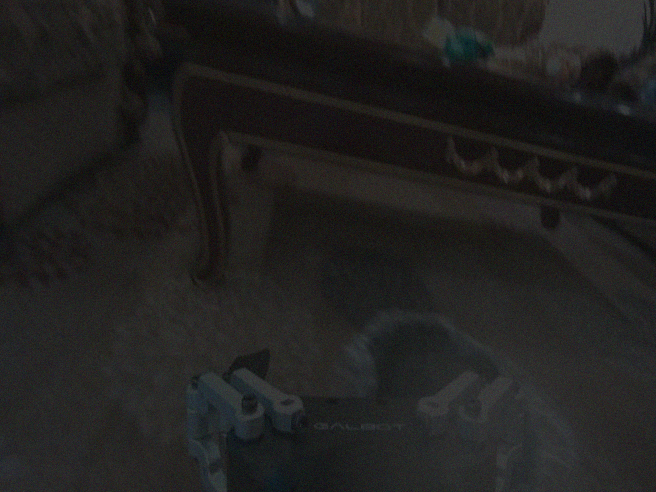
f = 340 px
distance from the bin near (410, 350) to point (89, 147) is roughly 46.4 inches
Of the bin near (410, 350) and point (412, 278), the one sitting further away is point (412, 278).
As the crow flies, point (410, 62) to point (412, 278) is 22.8 inches.
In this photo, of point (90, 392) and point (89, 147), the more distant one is point (89, 147).
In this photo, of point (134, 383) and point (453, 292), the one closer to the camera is point (134, 383).
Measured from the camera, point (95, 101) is 43.7 inches away.
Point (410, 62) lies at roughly 26.9 inches from the camera.
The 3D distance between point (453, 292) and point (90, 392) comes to 39.0 inches.
